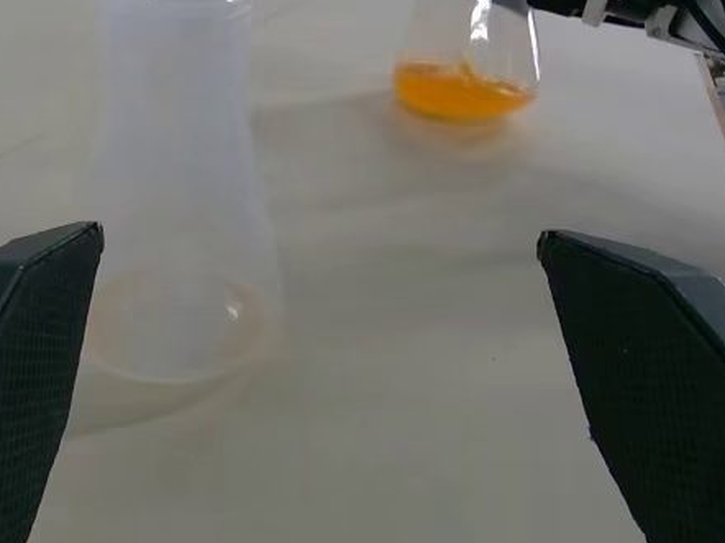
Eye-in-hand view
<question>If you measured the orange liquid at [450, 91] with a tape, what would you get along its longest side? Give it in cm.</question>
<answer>about 8.0 cm</answer>
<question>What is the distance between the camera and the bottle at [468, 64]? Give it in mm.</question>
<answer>about 370 mm</answer>
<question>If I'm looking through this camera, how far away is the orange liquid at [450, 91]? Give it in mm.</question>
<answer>about 380 mm</answer>
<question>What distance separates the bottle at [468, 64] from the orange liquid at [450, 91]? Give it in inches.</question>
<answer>about 0.7 in</answer>
